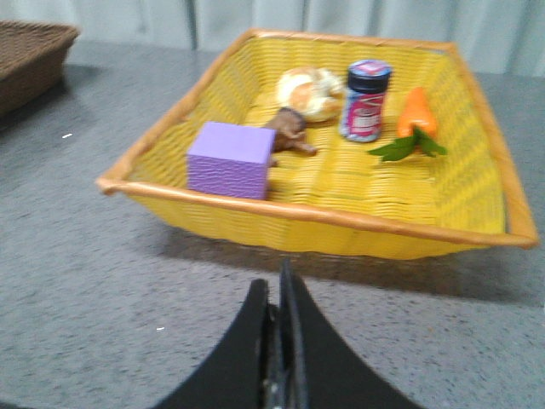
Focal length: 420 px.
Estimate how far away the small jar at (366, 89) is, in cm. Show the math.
Real size ≈ 8.6 cm
Opposite edges: (358, 140), (371, 60)
Apparent size = sqrt((371 - 358)^2 + (140 - 60)^2) = 81 px
Distance = focal length * real size / apparent size = 420 * 8.6 / 81 = 44.6 cm
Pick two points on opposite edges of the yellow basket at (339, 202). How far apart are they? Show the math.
Real size ≈ 29.6 cm
Opposite edges: (148, 131), (509, 157)
Apparent size = sqrt((509 - 148)^2 + (157 - 131)^2) = 362 px
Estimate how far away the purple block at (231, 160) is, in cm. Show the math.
Real size ≈ 6.2 cm
Opposite edges: (187, 154), (268, 165)
Apparent size = sqrt((268 - 187)^2 + (165 - 154)^2) = 82 px
Distance = focal length * real size / apparent size = 420 * 6.2 / 82 = 31.8 cm
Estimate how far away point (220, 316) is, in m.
0.287
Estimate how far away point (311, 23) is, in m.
0.698
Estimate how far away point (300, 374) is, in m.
0.070
